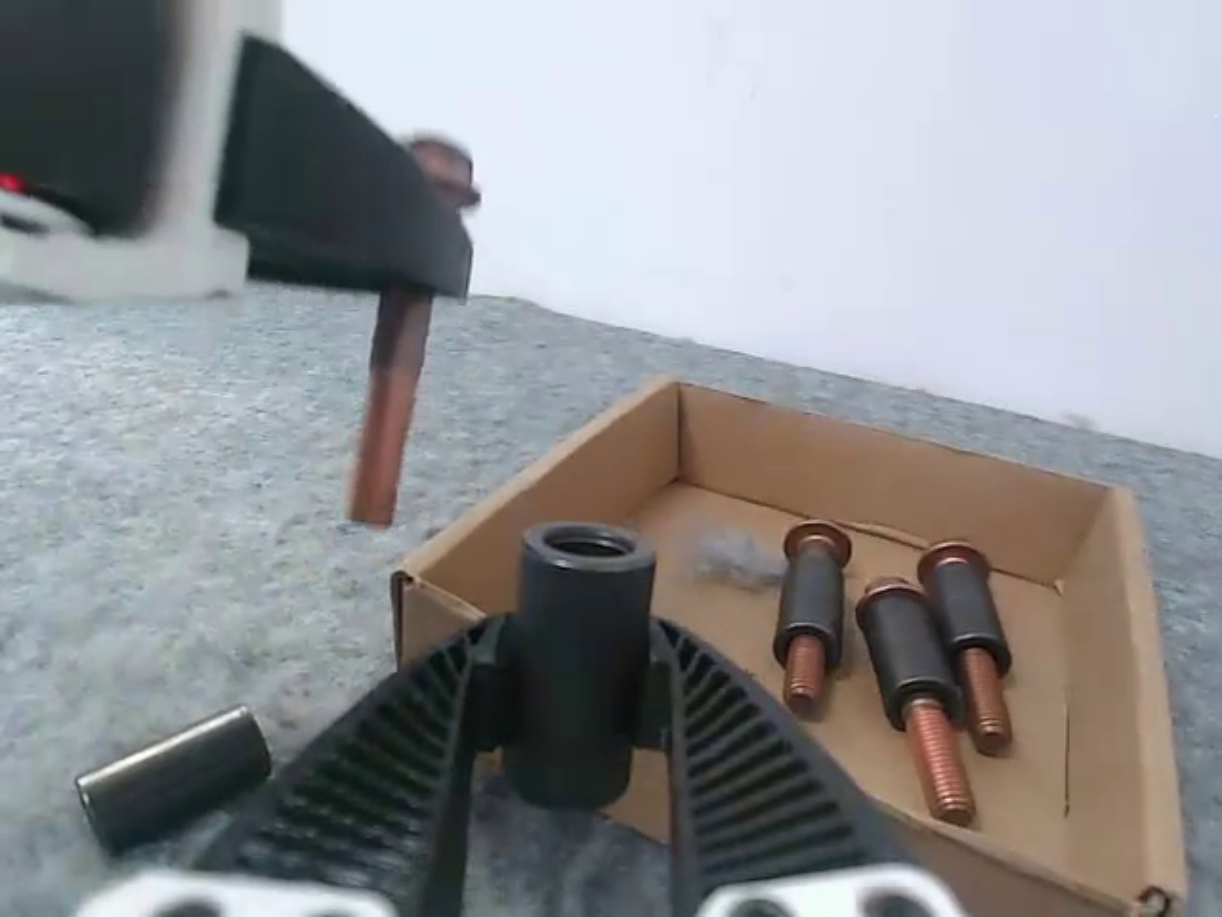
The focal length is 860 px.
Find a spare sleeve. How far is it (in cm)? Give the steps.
Pixel: (172, 774)
Edge pixels: (159, 742), (194, 820)
Size in pixels = sqrt((194 - 159)**2 + (820 - 742)**2) = 85 px
Real size ~ 1.9 cm
Distance = focal length * real size / size in pixels = 860 * 1.9 / 85 = 19.2 cm
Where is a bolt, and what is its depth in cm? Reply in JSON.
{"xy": [388, 413], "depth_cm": 15.6}
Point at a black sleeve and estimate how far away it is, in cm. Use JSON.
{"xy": [579, 614], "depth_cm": 11.3}
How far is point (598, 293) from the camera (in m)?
0.514
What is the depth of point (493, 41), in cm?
47.3
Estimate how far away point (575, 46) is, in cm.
45.3
